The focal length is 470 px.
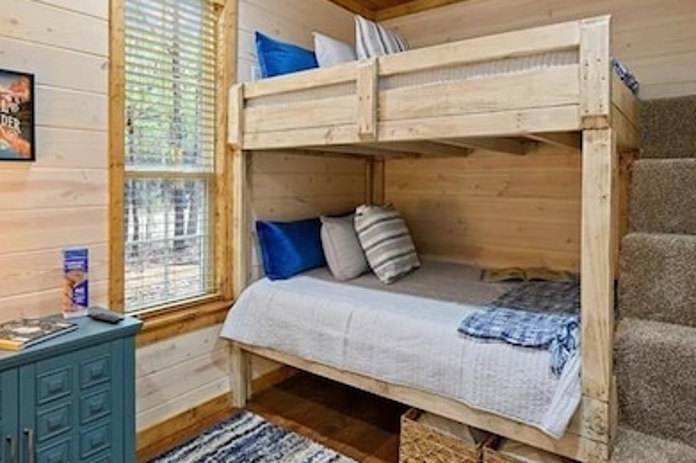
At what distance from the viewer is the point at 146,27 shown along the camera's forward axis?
87.9 inches

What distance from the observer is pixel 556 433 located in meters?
1.59

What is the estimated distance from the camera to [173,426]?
244 centimetres

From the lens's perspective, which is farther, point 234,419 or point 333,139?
point 234,419

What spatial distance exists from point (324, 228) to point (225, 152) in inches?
28.5

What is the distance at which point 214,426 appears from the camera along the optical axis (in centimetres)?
250

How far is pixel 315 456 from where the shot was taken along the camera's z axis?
2227 millimetres

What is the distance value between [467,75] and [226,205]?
1.51 meters

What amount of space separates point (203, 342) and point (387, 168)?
1.83 metres

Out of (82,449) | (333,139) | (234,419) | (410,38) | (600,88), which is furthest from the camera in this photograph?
(410,38)

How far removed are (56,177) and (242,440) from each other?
1458 millimetres

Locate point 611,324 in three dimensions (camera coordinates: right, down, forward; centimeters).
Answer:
(88, 30, 156)

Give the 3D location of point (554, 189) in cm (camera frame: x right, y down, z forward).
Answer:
(130, -27, 287)

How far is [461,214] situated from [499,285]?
0.83 meters

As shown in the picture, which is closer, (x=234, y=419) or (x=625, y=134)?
(x=625, y=134)

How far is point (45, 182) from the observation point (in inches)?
75.1

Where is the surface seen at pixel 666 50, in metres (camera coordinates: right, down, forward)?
(1.80, -1.02, 2.48)

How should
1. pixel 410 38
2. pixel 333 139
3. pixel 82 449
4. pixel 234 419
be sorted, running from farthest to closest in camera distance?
pixel 410 38 → pixel 234 419 → pixel 333 139 → pixel 82 449

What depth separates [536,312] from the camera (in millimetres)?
2023

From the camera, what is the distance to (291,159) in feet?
9.80

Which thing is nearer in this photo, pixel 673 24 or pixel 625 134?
pixel 625 134

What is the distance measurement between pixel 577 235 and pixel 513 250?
0.41 meters

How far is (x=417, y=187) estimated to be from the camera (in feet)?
11.4
